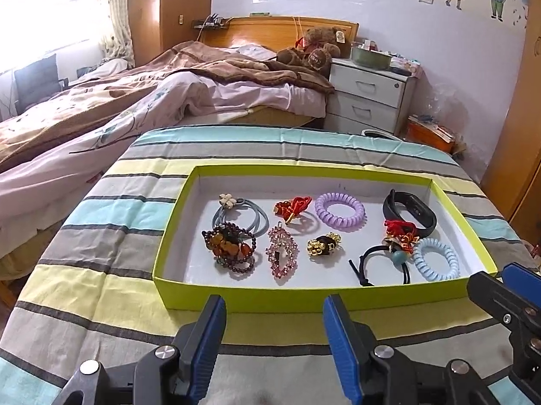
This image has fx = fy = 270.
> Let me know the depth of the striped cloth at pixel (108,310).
The camera is 16.3 cm from the striped cloth at pixel (108,310).
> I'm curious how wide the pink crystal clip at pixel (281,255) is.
It measures about 2.7 cm.
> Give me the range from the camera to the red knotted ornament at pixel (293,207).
24.1 cm.
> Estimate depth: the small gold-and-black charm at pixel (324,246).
I'd say 21.0 cm.
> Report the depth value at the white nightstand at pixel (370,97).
Somewhere near 112.2 cm.
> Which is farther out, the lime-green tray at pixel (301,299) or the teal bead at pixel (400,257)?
That's the teal bead.
